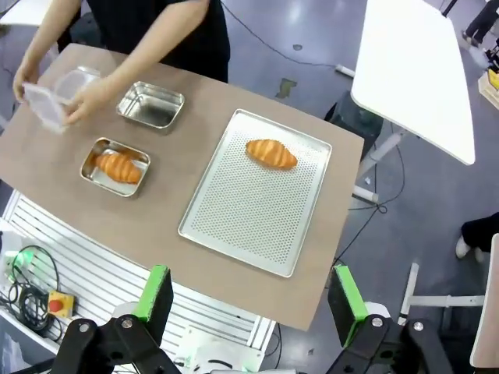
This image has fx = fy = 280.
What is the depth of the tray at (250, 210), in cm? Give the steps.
Actual span ≈ 30.7 cm
Edges: (205, 170), (312, 212)
Apparent span = √((312 - 205)² + (212 - 170)²) = 115 px
Depth = focal length · actual span / apparent span = 280 · 30.7 / 115 = 74.7 cm
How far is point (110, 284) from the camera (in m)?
0.762
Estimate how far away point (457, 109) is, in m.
0.953
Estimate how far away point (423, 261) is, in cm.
163.1
